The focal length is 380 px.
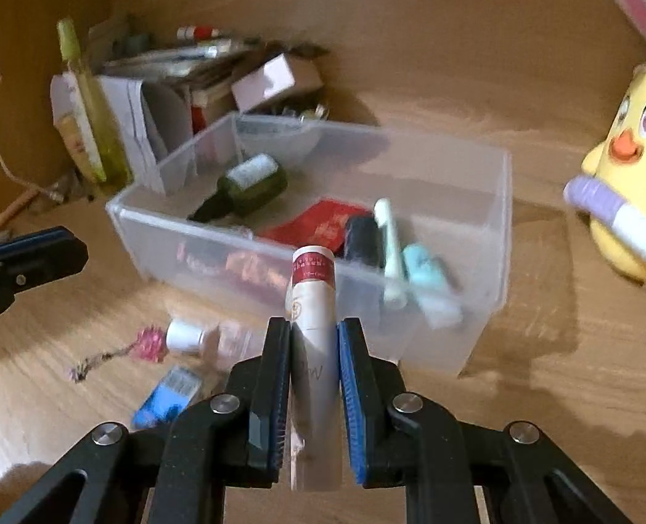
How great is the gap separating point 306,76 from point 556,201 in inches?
11.42

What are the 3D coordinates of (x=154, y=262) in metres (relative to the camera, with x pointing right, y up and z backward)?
(-0.128, -0.001, -0.270)

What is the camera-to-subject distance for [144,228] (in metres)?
0.24

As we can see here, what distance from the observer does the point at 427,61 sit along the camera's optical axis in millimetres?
336

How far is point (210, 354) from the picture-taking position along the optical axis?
0.23m

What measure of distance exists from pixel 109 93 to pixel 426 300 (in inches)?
14.82

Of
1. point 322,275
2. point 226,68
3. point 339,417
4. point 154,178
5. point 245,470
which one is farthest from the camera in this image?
point 226,68

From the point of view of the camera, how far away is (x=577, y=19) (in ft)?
0.77

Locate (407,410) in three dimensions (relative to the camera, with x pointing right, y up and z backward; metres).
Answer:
(0.018, -0.032, -0.075)

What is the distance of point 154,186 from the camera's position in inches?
10.79

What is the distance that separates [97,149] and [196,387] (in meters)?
0.31

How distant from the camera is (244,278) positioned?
0.23 metres

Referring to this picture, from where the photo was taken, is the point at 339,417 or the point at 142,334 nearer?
the point at 339,417

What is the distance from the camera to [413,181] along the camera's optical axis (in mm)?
311

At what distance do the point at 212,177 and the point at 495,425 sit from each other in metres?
0.30

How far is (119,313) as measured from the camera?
26.9 centimetres

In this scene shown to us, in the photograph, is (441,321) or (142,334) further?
(142,334)

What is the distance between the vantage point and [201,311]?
0.879 feet

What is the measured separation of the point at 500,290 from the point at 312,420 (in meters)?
0.11

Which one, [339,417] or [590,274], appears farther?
[590,274]

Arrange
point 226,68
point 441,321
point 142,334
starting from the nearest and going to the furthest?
point 441,321, point 142,334, point 226,68

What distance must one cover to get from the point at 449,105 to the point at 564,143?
0.13 m

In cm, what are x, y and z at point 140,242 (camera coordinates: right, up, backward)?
(-13.4, 1.3, -25.6)
